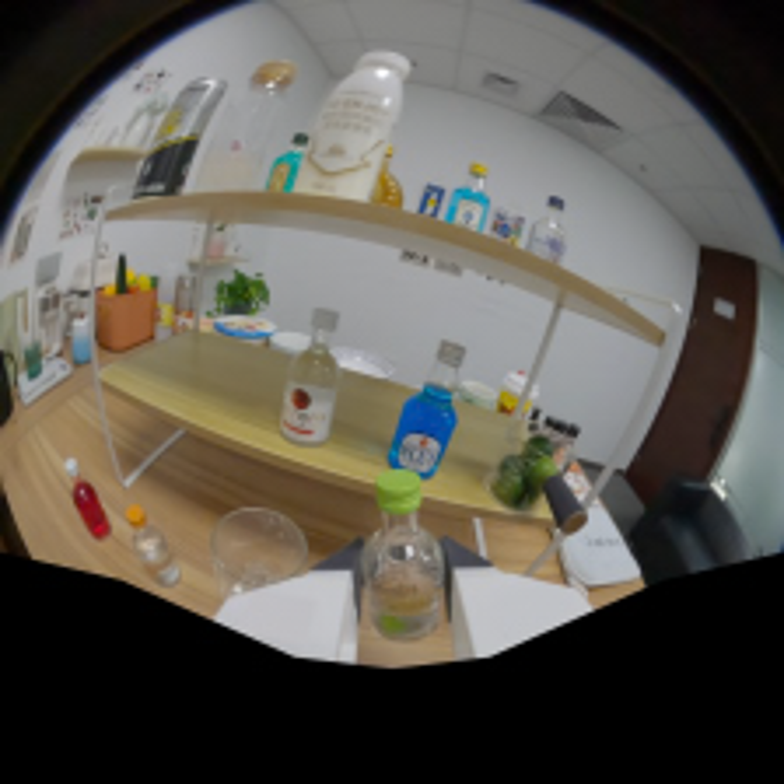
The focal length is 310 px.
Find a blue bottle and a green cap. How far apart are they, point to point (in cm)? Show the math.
Blue bottle: at (428, 421), depth: about 20.1 cm
Green cap: at (397, 491), depth: about 9.6 cm
Difference in the image plane: about 2.6 cm
Depth difference = 20.1 - 9.6 = 10.5 cm
Total distance = sqrt(difference in the image plane^2 + depth difference^2) = sqrt(2.6^2 + 10.5^2) = 10.8 cm
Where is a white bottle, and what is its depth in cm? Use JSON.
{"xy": [337, 152], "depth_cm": 13.5}
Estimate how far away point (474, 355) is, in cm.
200.1
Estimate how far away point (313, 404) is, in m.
0.203
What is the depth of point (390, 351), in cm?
203.5
